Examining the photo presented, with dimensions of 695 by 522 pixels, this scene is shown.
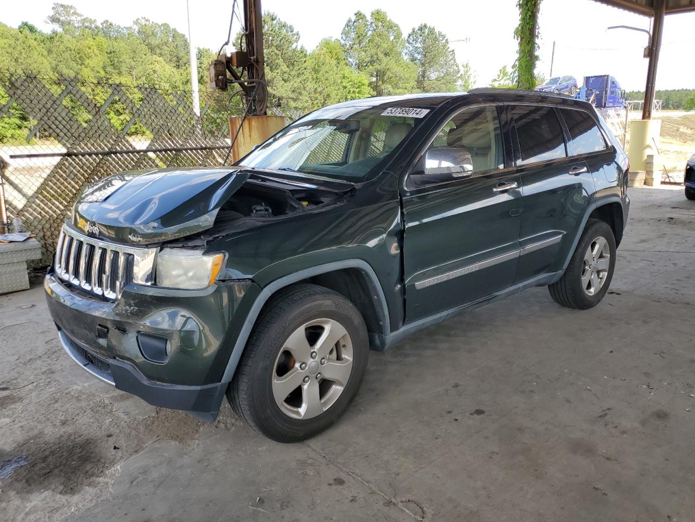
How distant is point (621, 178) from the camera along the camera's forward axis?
15.4 feet

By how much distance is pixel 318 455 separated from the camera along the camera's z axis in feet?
9.10

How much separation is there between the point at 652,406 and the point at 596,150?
2.22 metres

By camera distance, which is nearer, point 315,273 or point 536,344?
point 315,273

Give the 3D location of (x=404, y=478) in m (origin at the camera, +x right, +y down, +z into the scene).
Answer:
(0.27, 1.03, 2.57)

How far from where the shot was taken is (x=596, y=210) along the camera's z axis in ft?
15.2

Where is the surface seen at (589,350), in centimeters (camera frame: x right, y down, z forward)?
(177, 65, 394)

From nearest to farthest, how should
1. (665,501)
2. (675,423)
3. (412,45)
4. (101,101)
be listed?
(665,501) < (675,423) < (101,101) < (412,45)

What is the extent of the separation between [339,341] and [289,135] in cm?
186

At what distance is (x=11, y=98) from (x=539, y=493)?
6.76 metres

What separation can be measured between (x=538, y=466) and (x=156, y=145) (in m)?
6.79

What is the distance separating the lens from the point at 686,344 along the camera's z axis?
13.1ft

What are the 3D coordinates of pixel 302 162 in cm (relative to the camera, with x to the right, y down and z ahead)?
(-30, -66, 365)

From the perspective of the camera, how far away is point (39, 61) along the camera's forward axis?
5306cm

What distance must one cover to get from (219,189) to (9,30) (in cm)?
7318

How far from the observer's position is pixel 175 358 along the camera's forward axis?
2416 mm

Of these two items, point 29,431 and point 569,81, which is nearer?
point 29,431

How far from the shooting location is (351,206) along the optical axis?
9.48ft

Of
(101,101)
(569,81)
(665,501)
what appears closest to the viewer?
(665,501)

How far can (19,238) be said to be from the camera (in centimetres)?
575

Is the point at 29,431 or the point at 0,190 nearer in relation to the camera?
the point at 29,431

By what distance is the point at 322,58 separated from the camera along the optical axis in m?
52.8

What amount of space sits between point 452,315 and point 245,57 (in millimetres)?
5442
